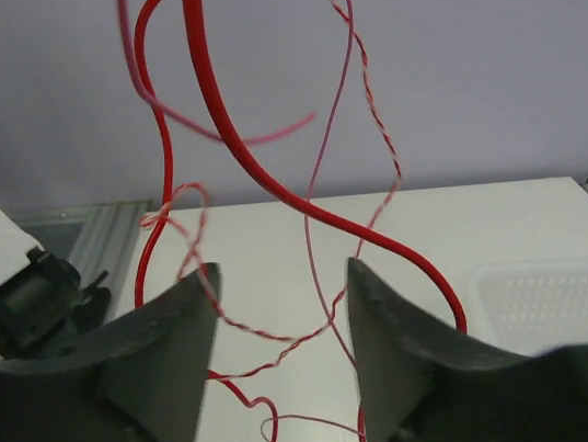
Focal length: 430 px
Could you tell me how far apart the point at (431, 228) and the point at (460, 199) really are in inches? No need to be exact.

4 inches

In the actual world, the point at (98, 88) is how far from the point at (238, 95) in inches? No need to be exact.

7 inches

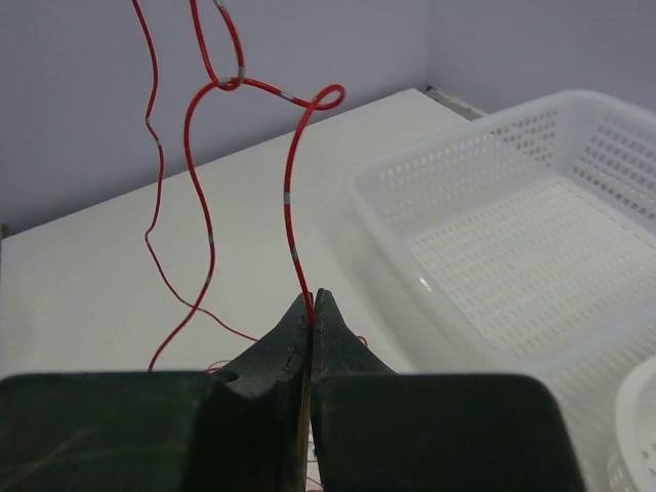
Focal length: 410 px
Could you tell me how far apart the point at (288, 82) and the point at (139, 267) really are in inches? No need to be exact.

14 inches

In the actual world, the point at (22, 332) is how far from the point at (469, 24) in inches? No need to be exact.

29 inches

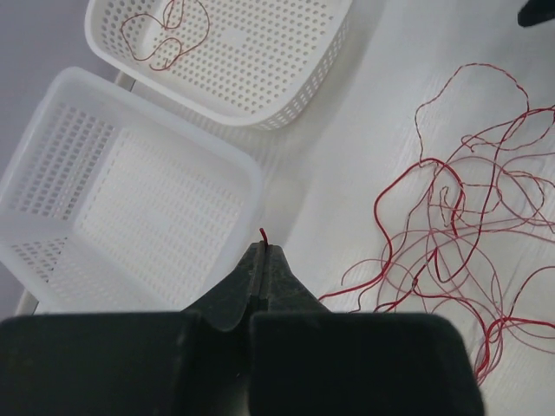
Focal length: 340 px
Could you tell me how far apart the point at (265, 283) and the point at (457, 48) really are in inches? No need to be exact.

16 inches

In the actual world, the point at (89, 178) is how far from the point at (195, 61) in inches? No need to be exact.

9 inches

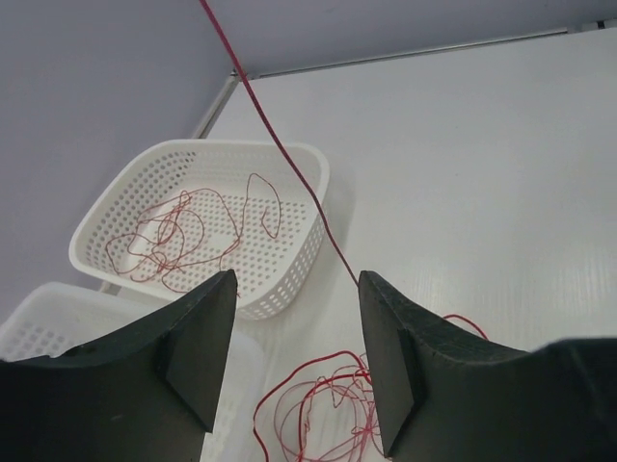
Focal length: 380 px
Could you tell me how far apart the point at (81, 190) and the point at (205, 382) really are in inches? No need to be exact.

22 inches

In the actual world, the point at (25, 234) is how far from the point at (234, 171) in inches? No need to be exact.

11 inches

